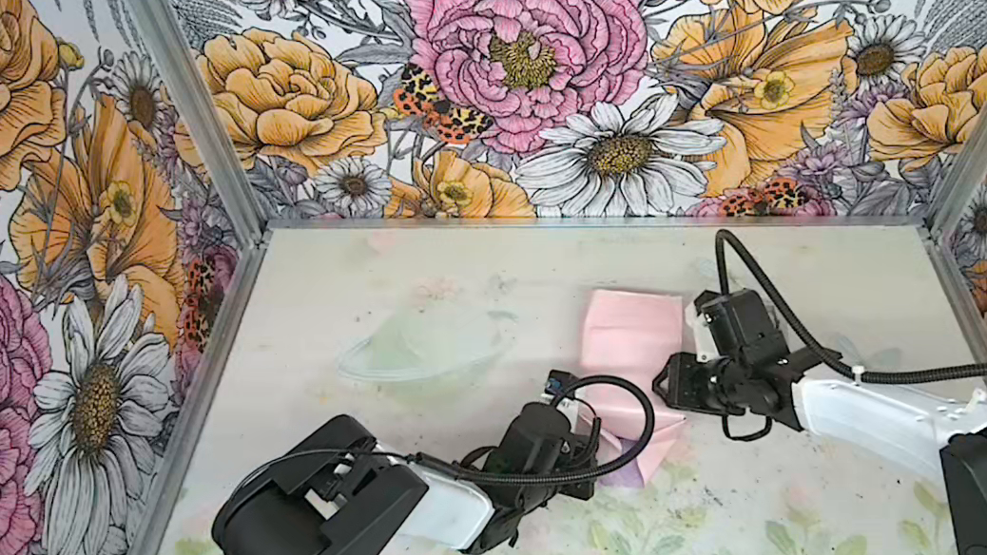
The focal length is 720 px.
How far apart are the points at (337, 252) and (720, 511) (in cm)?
75.1
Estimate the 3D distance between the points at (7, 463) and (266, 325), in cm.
41.8
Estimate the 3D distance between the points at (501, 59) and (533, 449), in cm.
59.5
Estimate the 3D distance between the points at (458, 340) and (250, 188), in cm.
47.1
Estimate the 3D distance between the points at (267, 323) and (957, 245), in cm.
115.9
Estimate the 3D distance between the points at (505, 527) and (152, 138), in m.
0.734
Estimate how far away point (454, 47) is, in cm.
103.8
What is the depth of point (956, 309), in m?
1.144
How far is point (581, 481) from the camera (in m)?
0.854
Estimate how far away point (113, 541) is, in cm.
90.5
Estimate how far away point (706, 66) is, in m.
1.065
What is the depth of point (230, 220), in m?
1.226
